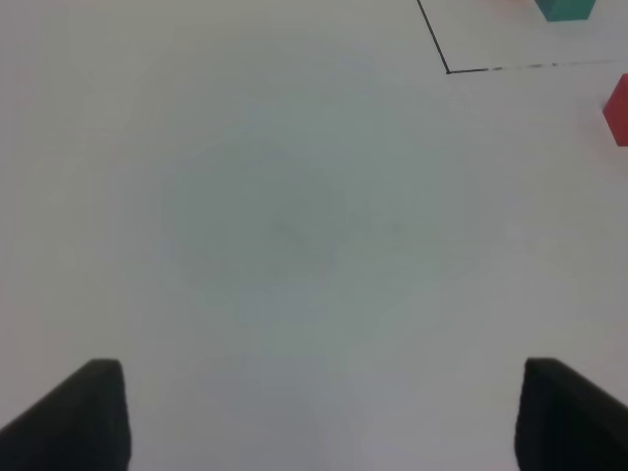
(1) I need to center on the red block located at x=620, y=112. Shift left or right?
Solution: From what I can see, right.
(2) Compute the distance along the gripper's forward axis from the finger tips to the red block located at x=620, y=112. Report lengths in centimeters. Round it.
Solution: 37 cm.
